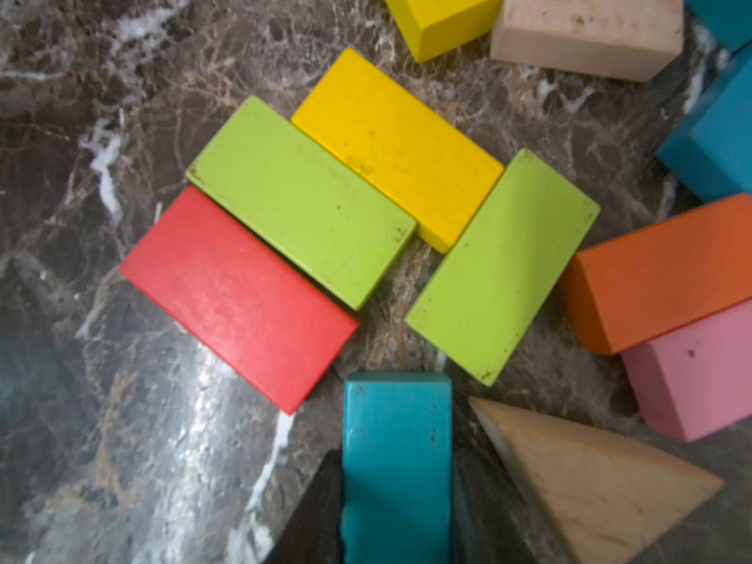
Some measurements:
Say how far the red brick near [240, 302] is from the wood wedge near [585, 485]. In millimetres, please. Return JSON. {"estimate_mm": 96}
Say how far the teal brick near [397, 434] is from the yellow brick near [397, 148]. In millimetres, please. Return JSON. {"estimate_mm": 75}
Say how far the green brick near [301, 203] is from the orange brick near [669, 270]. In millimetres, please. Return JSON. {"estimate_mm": 110}
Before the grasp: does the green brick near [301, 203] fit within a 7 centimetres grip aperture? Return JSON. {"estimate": true}
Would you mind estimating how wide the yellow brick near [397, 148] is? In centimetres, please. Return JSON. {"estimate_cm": 3}
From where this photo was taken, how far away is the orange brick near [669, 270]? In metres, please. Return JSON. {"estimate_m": 0.09}
